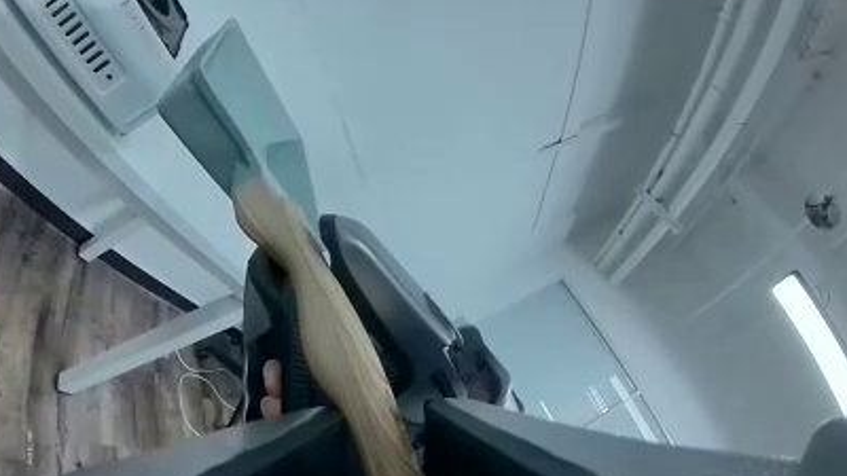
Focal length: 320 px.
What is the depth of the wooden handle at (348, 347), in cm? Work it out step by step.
Physical span ≈ 2.2 cm
Edge pixels: (310, 364), (369, 339)
Span in pixels = √((369 - 310)² + (364 - 339)²) = 64 px
Depth = focal length × physical span / span in pixels = 320 × 2.2 / 64 = 11.0 cm
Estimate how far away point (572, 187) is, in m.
2.00
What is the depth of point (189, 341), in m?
0.68
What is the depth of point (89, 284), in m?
0.95
